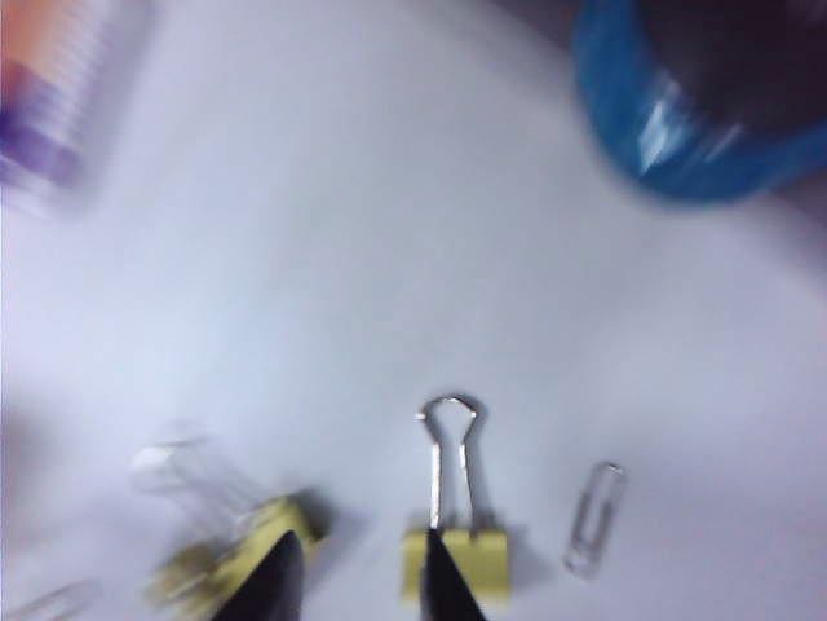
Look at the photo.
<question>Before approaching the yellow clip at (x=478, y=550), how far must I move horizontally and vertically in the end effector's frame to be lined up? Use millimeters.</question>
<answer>right by 22 mm; down by 44 mm</answer>
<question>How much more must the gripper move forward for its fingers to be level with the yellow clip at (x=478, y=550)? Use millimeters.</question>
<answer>31 mm</answer>
